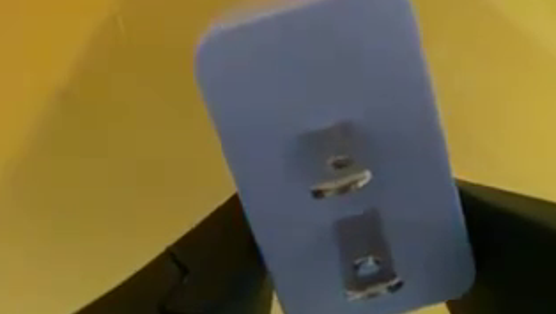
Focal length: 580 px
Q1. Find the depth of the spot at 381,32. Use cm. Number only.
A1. 7.2

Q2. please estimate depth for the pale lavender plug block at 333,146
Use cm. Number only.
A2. 7.7

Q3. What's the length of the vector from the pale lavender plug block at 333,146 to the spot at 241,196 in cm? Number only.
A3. 1.4

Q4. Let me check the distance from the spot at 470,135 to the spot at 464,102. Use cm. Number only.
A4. 1.0

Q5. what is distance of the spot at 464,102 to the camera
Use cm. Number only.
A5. 15.1

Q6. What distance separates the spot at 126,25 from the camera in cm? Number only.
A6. 13.5

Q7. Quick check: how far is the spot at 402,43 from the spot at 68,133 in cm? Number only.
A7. 9.5

